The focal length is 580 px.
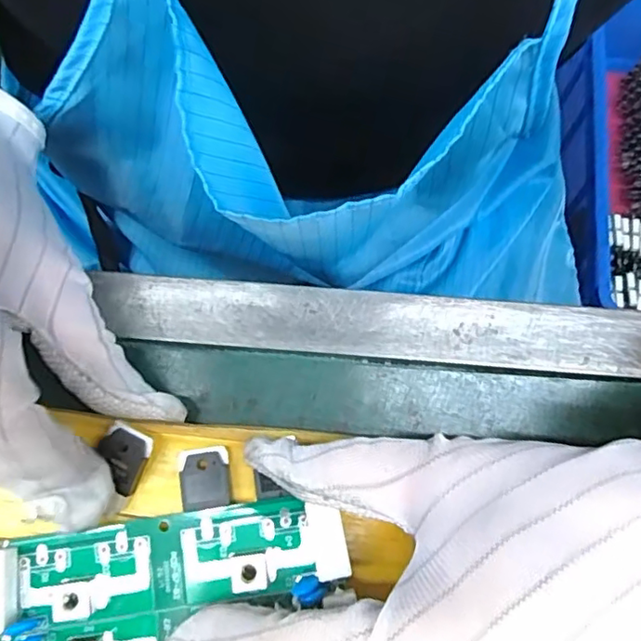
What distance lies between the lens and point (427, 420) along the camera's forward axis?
20.6 cm

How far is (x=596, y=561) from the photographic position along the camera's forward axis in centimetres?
11.9

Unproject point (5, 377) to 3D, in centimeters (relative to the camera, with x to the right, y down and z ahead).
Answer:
(-8.1, 1.5, 14.9)

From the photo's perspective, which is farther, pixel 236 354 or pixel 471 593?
pixel 236 354

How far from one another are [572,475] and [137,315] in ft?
0.50

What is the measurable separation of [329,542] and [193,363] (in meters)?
0.08

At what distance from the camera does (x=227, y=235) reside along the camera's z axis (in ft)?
0.86

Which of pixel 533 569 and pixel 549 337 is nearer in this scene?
pixel 533 569

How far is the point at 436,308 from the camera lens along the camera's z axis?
210mm

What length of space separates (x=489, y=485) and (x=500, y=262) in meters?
0.28

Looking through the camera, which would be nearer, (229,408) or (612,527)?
(612,527)

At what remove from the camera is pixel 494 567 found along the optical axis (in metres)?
0.12

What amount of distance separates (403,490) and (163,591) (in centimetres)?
8.1

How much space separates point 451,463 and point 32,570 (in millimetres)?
129

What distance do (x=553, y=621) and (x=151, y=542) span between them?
11.6 cm

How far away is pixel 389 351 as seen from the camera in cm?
20.9

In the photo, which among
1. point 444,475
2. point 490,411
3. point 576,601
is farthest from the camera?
point 490,411

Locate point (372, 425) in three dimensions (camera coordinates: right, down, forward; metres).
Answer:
(0.019, 0.038, 0.206)

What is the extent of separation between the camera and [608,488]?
128 millimetres

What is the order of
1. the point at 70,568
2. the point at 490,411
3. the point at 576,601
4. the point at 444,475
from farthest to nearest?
the point at 490,411 → the point at 70,568 → the point at 444,475 → the point at 576,601

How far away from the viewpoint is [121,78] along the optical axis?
0.672ft

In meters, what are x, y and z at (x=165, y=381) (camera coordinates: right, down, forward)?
(-0.056, 0.022, 0.210)

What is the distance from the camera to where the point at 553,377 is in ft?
0.68
